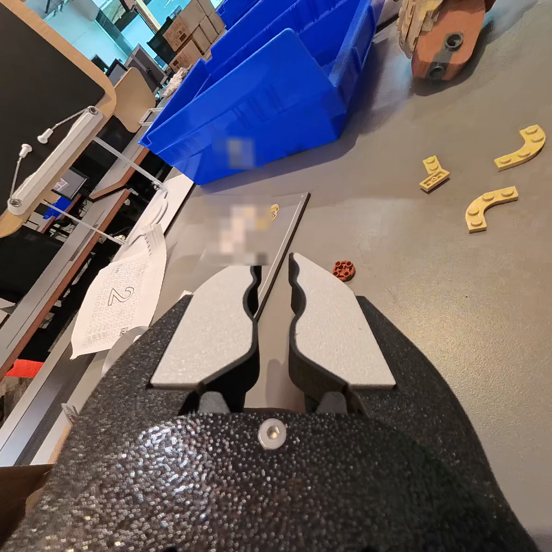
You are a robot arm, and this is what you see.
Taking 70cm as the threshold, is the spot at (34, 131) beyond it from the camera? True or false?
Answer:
false
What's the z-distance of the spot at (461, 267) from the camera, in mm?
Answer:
roughly 129mm
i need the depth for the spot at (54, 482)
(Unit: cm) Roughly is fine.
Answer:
roughly 5cm
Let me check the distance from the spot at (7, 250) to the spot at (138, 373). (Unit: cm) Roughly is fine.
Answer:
roughly 274cm
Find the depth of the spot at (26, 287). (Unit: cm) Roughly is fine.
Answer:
roughly 195cm
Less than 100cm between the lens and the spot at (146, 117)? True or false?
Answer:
false
